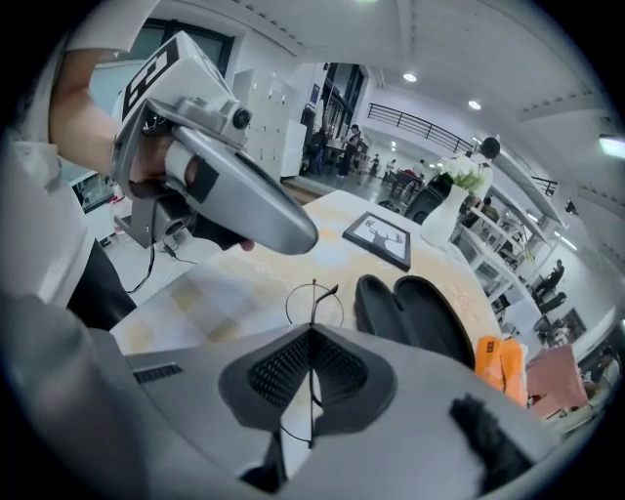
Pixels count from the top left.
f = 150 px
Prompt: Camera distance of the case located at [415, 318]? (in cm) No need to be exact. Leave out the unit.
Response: 17

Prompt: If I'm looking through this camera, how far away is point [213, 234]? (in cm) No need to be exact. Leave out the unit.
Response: 12

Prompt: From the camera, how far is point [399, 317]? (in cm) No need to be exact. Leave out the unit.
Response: 16

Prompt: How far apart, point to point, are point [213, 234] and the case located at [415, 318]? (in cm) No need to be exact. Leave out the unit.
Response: 26

